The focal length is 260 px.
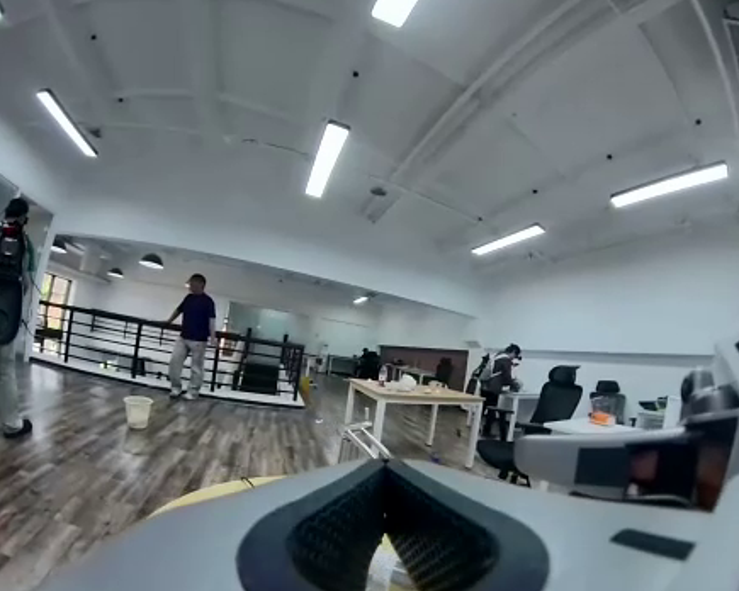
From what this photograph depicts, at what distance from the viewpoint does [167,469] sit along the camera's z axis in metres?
1.288

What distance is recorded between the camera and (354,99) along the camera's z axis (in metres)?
2.606

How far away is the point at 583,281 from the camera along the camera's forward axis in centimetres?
339.8

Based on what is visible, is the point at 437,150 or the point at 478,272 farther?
the point at 478,272

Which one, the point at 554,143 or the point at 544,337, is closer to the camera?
the point at 554,143

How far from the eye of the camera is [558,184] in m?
2.755

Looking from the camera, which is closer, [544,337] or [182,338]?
[182,338]

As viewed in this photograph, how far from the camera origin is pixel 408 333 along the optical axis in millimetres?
7134

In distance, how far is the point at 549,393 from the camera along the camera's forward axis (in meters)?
1.736

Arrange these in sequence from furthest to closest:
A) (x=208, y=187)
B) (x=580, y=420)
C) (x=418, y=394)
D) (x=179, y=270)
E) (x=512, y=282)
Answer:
(x=179, y=270), (x=512, y=282), (x=208, y=187), (x=418, y=394), (x=580, y=420)

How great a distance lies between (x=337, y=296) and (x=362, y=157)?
3.672 meters

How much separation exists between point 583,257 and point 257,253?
17.257 ft

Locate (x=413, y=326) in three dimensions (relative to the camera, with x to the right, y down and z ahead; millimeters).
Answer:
(1241, 873, 7094)

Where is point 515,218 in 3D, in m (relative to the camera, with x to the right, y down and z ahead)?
(2.238, -1.257, 3.642)

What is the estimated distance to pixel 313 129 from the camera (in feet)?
10.195

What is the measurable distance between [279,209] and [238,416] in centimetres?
319.8

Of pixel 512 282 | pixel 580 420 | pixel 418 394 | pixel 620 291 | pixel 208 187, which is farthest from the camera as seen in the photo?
pixel 512 282

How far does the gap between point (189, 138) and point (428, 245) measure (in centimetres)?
448.1

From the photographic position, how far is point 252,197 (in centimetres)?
398.1

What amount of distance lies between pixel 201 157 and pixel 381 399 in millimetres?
4591

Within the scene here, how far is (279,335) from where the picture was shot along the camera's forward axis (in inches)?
234.76

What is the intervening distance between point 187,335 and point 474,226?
4.681 meters

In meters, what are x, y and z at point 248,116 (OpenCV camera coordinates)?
(-1.578, -2.394, 2.961)
